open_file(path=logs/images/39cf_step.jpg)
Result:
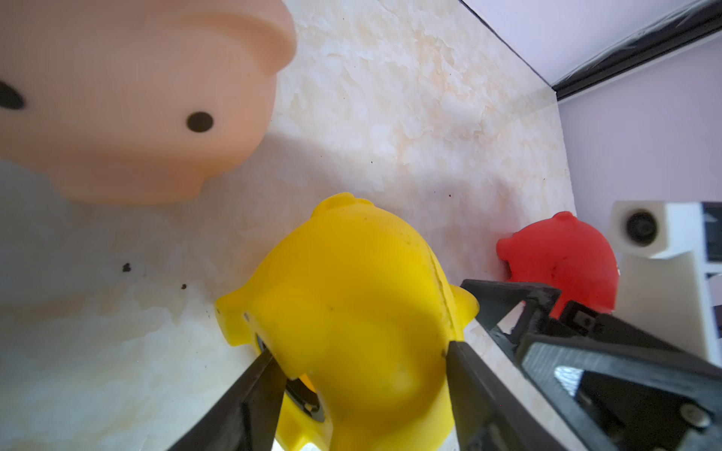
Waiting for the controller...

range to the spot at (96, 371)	4.4 in
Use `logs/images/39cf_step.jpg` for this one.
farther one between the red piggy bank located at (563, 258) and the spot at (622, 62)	the spot at (622, 62)
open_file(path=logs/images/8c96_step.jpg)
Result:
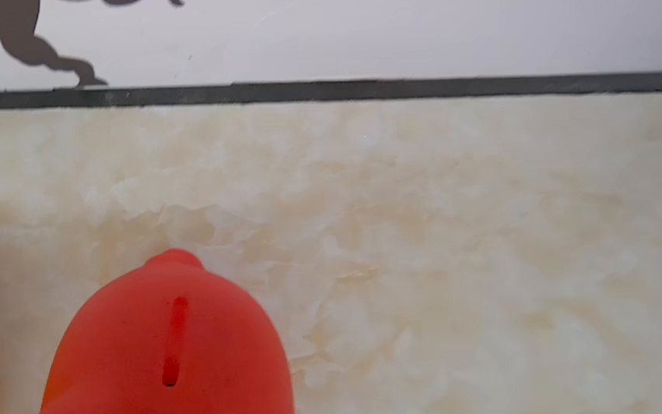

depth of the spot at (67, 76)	14.9 in
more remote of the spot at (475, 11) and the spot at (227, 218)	the spot at (475, 11)
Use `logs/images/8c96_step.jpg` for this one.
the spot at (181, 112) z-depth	14.7 in
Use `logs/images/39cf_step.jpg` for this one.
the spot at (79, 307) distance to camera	4.4 in
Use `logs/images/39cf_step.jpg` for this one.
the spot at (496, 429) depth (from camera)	2.5 in
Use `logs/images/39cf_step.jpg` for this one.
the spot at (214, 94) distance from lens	3.1 in
